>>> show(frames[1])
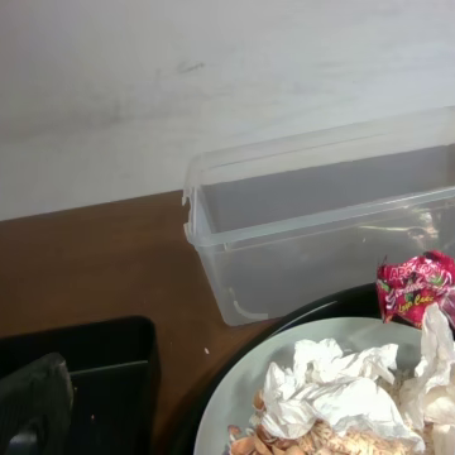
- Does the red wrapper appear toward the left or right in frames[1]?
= right
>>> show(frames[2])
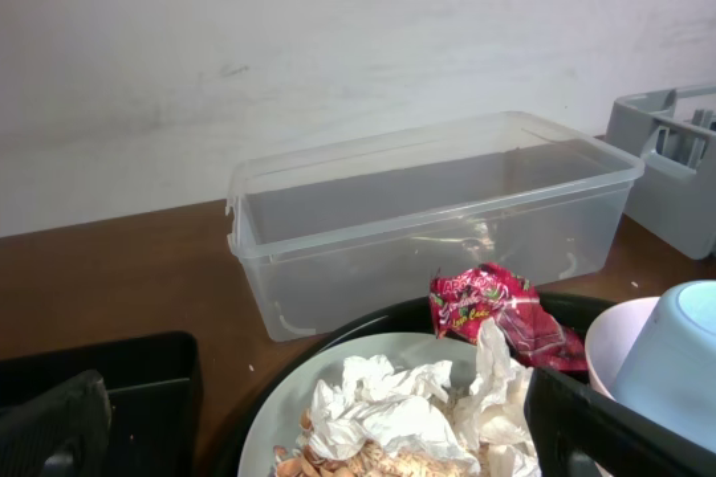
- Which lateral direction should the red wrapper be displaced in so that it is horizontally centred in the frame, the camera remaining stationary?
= left
